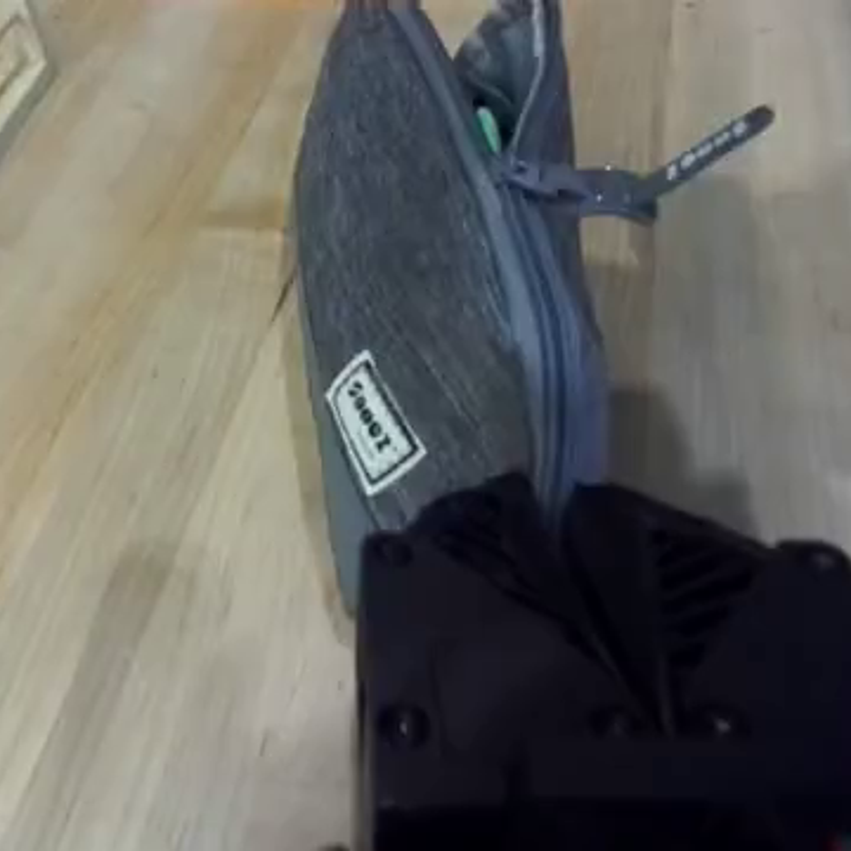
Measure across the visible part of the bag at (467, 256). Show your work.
Physical size ≈ 16.3 cm
Opposite edges: (333, 548), (563, 50)
Size in pixels = sqrt((563 - 333)^2 + (548 - 50)^2) = 549 px
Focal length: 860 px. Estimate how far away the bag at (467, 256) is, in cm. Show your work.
Distance = focal length * physical size / size in pixels = 860 * 16.3 / 549 = 25.5 cm
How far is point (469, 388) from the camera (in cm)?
21.3
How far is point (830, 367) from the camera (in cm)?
29.6
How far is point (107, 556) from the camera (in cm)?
26.6
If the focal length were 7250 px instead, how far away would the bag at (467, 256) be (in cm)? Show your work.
Distance = focal length * physical size / size in pixels = 7250 * 16.3 / 549 = 215.3 cm
